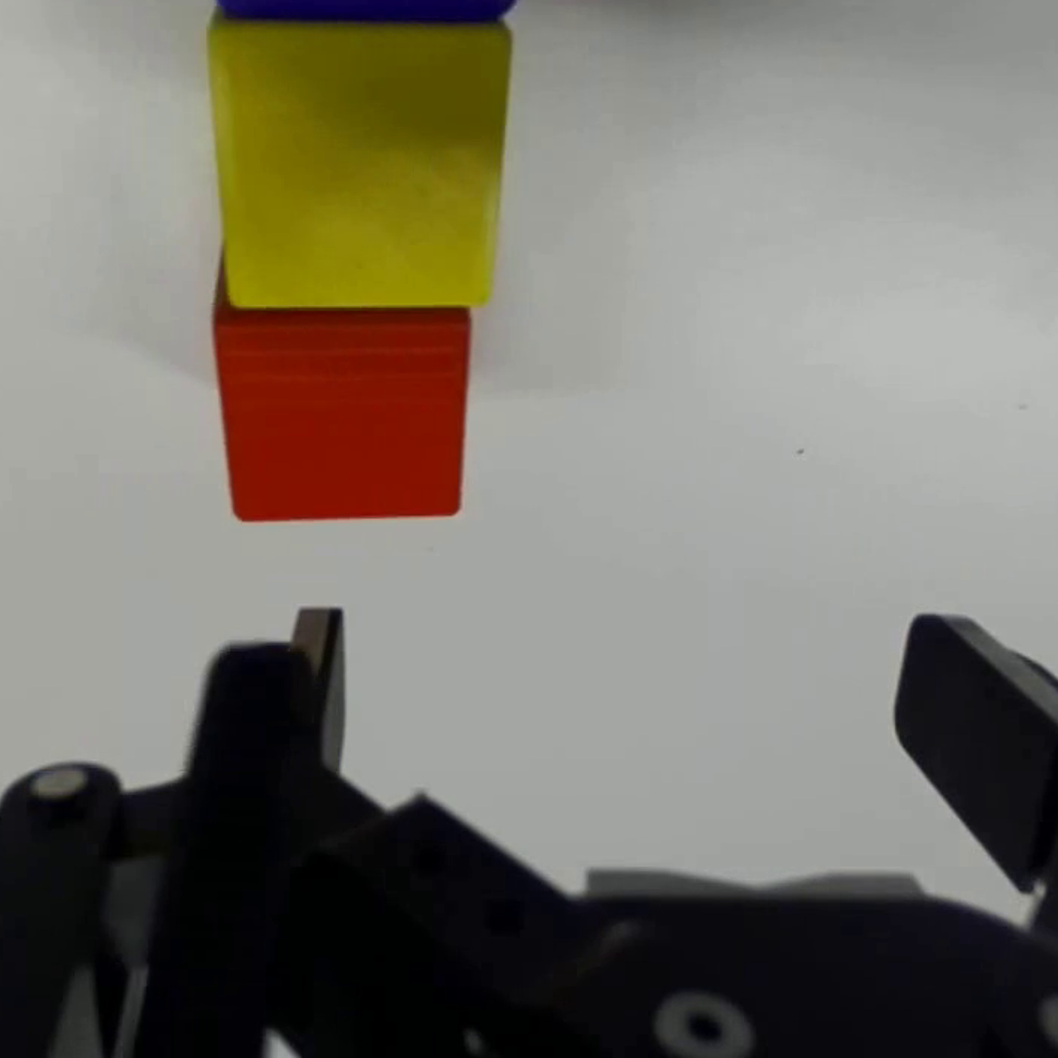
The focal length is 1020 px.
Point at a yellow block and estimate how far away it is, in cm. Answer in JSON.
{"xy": [356, 103], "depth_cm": 17.1}
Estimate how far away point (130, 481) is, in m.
0.271
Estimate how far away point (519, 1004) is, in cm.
7.3
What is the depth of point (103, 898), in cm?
9.4
